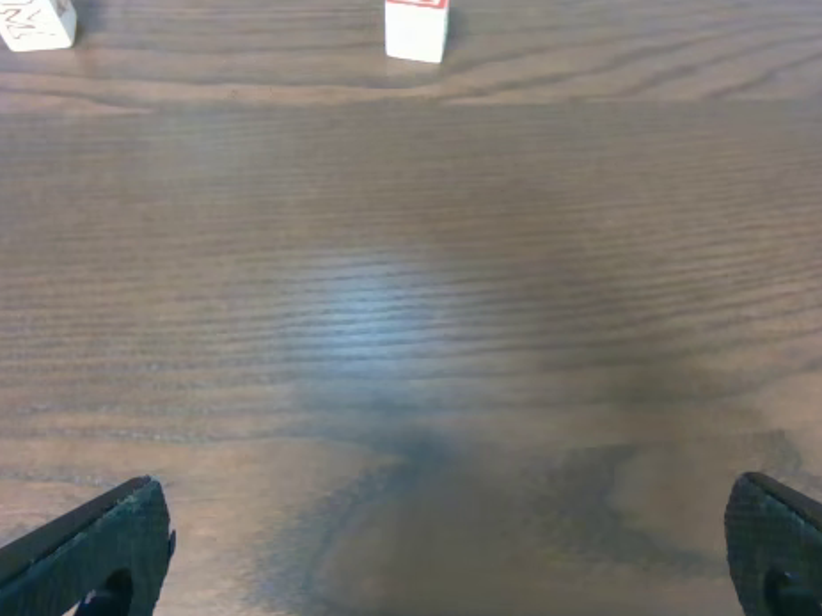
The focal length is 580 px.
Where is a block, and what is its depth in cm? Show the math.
Pixel: (402, 39)
Endpoints: (386, 28), (446, 28)
Span in pixels = 446 - 386 = 60 px
True span ≈ 3.1 cm
Depth = focal length * true span / span in pixels = 580 * 3.1 / 60 = 30.0 cm
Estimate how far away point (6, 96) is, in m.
0.274
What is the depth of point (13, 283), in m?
0.221
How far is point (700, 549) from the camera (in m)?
0.185
